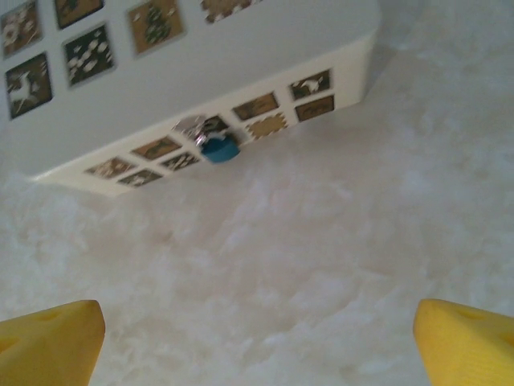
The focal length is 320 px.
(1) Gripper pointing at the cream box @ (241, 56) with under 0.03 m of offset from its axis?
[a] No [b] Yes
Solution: a
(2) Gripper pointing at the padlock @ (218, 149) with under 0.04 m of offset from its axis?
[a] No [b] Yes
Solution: b
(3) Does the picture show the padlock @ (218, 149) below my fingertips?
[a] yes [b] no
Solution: b
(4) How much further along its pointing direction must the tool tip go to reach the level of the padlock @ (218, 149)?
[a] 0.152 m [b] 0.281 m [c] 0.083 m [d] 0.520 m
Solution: a
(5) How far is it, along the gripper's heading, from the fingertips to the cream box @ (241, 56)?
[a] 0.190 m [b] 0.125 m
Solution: b
